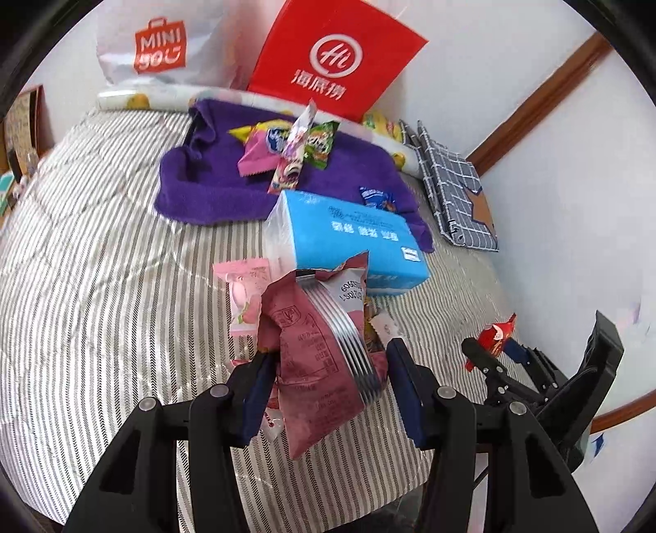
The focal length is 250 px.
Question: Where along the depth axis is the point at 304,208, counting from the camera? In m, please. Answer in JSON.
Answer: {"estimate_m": 0.208}

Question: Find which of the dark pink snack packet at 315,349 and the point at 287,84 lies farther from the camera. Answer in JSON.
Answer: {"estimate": "point at 287,84"}

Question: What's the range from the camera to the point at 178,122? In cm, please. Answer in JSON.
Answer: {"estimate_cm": 26.7}

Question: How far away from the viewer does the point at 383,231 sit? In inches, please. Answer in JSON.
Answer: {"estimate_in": 9.7}

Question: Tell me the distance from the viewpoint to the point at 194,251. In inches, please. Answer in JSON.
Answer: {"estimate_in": 8.0}

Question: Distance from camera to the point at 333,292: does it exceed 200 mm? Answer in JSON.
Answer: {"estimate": false}

